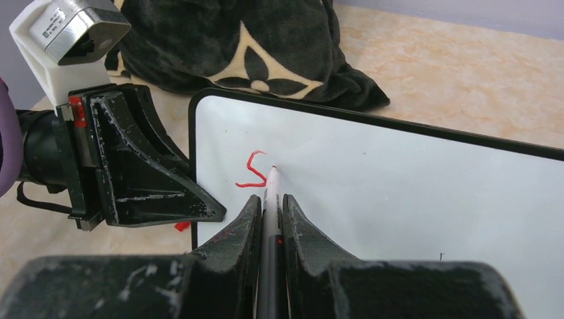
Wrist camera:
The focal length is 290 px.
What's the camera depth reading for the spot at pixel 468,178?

162 mm.

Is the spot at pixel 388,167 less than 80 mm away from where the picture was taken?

No.

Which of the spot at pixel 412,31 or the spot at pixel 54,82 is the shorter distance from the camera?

The spot at pixel 54,82.

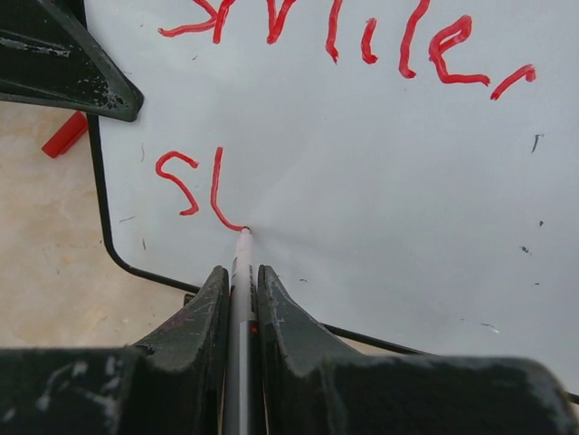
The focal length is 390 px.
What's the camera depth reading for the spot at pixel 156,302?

250 mm.

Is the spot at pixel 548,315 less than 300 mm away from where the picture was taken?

Yes.

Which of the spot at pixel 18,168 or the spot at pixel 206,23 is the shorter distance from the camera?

The spot at pixel 206,23.

